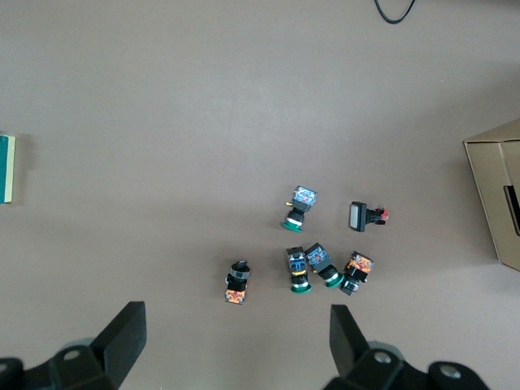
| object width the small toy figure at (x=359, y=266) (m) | 0.041 |
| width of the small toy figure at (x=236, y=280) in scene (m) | 0.038 |
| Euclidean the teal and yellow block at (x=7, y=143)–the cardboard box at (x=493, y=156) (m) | 0.819 |
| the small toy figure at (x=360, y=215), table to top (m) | 0.031 |
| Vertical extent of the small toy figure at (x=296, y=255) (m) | 0.037 |
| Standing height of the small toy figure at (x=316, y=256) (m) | 0.030 |
